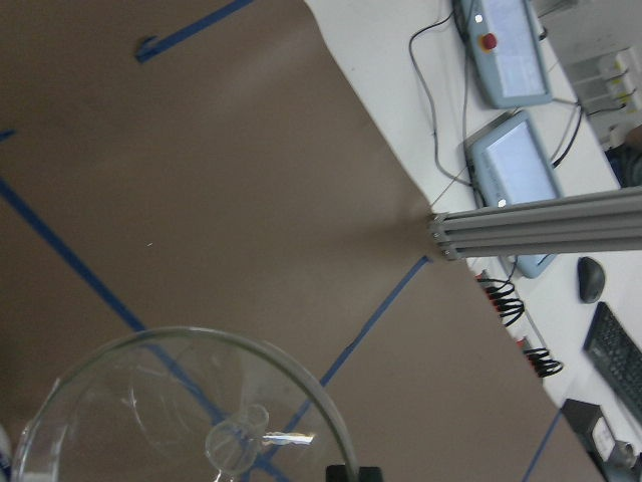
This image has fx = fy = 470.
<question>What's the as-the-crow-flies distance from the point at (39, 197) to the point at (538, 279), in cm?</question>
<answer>89.0</answer>
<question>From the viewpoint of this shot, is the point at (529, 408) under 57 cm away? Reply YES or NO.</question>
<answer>NO.</answer>
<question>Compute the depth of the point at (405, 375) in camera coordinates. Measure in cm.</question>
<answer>62.3</answer>
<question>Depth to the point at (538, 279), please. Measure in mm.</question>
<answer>955</answer>
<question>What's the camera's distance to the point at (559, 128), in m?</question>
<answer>1.068</answer>
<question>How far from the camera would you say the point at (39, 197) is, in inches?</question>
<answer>16.1</answer>
